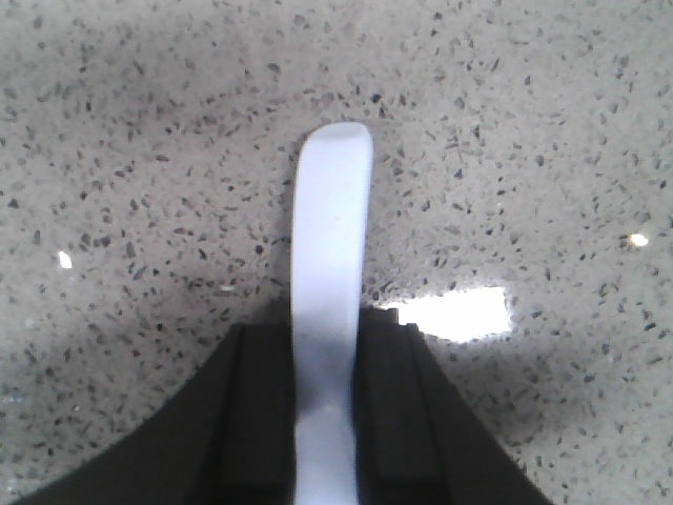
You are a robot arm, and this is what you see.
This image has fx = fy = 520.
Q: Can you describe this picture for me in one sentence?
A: A long, slim, pale blue-white object with a rounded end lies on a shiny grey surface with dark speckles, with dark gripper fingers at the bottom and bright light reflections nearby.
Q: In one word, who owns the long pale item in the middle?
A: Unknown
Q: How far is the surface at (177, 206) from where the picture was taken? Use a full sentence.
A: Relative to the camera, the surface at (177, 206) sits at a depth of 5.1 inches.
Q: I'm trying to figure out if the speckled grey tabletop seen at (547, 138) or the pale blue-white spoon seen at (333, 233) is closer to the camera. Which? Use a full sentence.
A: Between the speckled grey tabletop seen at (547, 138) and the pale blue-white spoon seen at (333, 233), the one closer to the camera is the pale blue-white spoon.
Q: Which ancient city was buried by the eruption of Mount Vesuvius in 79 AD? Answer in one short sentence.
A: Pompeii was buried by that eruption, along with nearby towns such as Herculaneum.
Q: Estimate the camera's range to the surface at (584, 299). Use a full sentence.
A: Judging by eye, the surface at (584, 299) is 5.4 inches from the camera.
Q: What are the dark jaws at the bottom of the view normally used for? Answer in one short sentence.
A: They are normally used for gripping and picking things up.
